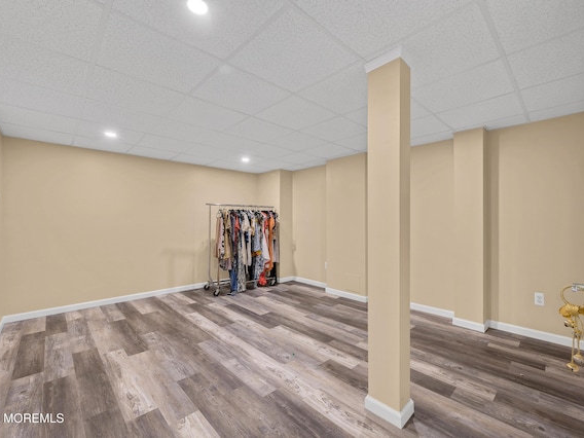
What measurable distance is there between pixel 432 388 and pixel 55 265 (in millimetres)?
4544

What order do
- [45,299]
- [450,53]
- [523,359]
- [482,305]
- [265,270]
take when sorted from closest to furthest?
[450,53], [523,359], [482,305], [45,299], [265,270]

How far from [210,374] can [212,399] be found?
0.32m

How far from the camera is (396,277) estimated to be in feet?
5.49

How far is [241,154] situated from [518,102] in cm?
334

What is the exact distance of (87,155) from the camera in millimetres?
3883

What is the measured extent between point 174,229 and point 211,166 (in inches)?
53.0

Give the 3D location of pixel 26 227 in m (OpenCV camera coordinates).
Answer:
(-3.36, 0.11, 3.44)

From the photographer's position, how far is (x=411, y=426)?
5.41 feet

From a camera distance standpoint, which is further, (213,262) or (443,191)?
(213,262)

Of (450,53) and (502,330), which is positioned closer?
(450,53)

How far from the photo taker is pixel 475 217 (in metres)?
3.06

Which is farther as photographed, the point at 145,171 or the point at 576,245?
the point at 145,171

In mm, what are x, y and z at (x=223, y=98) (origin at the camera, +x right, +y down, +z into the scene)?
(-585, -1033, 2326)

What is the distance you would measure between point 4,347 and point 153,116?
2692 millimetres

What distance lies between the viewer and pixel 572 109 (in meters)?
2.52

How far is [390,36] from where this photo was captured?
1555 millimetres

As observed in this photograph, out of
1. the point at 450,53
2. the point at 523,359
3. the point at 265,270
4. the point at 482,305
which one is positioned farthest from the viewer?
the point at 265,270

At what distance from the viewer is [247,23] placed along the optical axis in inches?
57.3

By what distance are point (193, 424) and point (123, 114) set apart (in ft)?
8.86

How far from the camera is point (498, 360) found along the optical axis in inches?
95.0

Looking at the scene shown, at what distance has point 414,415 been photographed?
5.71 ft

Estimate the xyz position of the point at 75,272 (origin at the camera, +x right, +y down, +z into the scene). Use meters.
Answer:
(-3.00, 0.75, 3.77)
